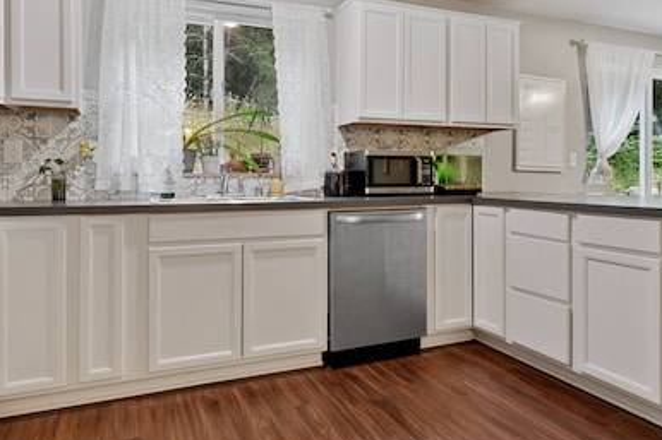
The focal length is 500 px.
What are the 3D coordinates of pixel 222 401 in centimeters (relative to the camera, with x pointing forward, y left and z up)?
(251, 51, -85)

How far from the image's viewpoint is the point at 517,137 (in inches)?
158

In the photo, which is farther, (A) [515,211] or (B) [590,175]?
(B) [590,175]

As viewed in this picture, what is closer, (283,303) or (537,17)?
(283,303)

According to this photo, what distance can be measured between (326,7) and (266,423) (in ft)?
8.45

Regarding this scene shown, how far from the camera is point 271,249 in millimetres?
2670

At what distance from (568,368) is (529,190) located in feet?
6.14

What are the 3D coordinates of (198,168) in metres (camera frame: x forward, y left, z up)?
(3.15, 0.82, 0.33)

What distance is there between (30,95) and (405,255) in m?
2.12

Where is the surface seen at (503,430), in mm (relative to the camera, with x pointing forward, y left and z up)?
(2166, -723, -869)

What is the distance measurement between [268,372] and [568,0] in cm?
348

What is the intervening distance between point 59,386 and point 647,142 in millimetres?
5102

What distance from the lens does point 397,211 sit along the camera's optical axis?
2.93m

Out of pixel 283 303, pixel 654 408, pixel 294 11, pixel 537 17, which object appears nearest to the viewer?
pixel 654 408

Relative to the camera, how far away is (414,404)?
2.42 metres

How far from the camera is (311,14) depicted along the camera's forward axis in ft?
10.7

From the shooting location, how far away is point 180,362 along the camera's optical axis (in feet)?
8.36

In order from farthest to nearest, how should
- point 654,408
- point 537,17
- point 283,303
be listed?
1. point 537,17
2. point 283,303
3. point 654,408

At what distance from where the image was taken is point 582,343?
2420 millimetres

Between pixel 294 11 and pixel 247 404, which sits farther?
pixel 294 11

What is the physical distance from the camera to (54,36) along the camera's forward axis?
247cm

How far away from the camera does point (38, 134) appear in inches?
109

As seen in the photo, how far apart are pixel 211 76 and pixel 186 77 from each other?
0.17 meters
